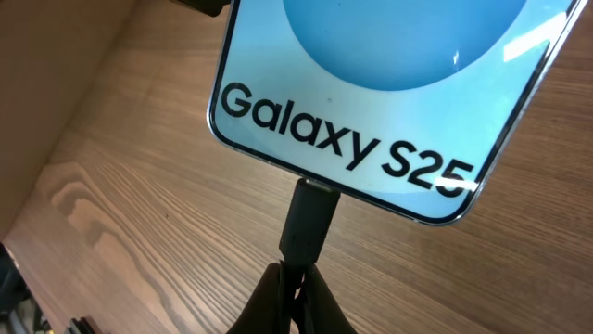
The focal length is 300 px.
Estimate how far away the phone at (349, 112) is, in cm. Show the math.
Real size ≈ 7.2 cm
Edges: (208, 112), (523, 112)
Apparent size = 523 − 208 = 315 px
Depth = focal length × real size ÷ apparent size = 300 × 7.2 ÷ 315 = 6.9 cm
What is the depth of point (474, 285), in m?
0.25
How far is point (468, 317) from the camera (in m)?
0.24
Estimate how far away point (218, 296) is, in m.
0.36
